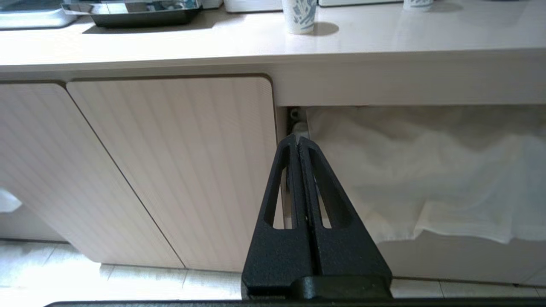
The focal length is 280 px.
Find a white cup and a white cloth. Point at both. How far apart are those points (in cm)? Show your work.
White cup: pixel (302, 13), depth ≈ 49.3 cm
White cloth: pixel (438, 166), depth ≈ 73.3 cm
Offset across the image ≈ 47.9 cm
Depth offset = 73.3 - 49.3 = 24.0 cm
Total distance = sqrt(offset across the image^2 + depth offset^2) = sqrt(47.9^2 + 24.0^2) = 53.6 cm
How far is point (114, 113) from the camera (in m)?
0.573
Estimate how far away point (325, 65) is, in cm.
47.2
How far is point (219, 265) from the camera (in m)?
1.041
